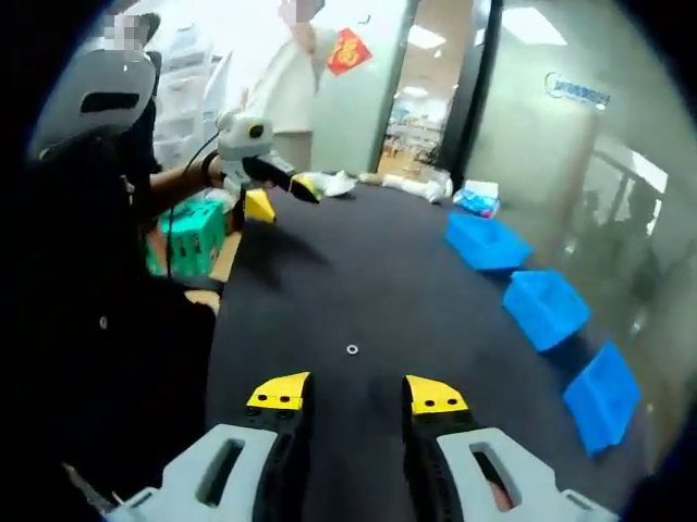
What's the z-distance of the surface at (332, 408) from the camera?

15.2 cm

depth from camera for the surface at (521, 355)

22.4 cm

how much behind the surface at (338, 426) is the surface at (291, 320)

7.3 cm

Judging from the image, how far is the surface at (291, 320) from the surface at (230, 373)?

8.1 cm

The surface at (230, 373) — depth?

15.3 cm

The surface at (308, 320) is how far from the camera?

21.9 cm

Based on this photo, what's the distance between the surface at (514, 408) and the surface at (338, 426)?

17.8 cm

